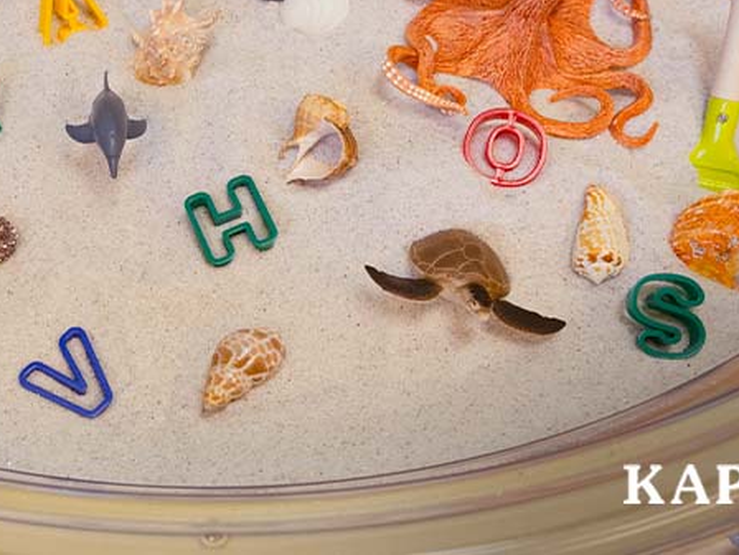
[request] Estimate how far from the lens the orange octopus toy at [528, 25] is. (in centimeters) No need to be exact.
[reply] 100cm
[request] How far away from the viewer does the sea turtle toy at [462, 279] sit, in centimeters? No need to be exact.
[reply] 87cm
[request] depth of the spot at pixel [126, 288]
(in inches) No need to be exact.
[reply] 35in
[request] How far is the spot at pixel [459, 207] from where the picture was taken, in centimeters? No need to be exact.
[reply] 93cm
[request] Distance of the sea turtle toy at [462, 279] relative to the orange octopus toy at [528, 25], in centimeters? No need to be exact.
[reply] 22cm
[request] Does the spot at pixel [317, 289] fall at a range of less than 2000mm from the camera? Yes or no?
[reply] yes
